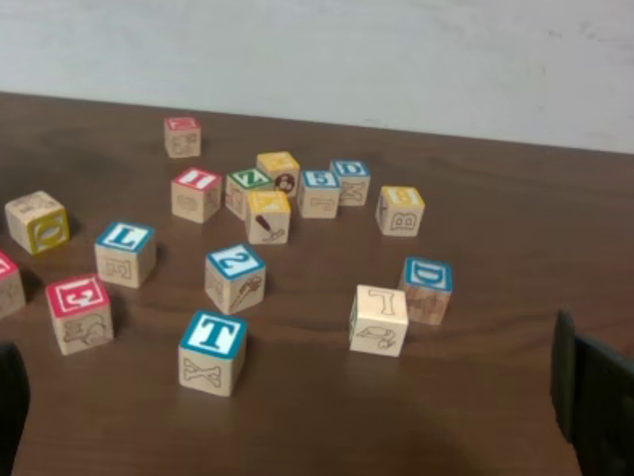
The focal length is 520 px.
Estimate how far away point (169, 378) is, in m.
0.293
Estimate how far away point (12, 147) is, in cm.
49.9
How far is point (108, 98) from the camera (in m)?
0.614
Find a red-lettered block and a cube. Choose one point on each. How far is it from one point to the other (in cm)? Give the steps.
Red-lettered block: pixel (78, 298), depth ≈ 29.6 cm
Cube: pixel (211, 352), depth ≈ 27.2 cm
Offset in the image plane ≈ 8.3 cm
Depth offset = 29.6 - 27.2 = 2.4 cm
Distance = sqrt(offset in the image plane^2 + depth offset^2) = sqrt(8.3^2 + 2.4^2) = 8.6 cm
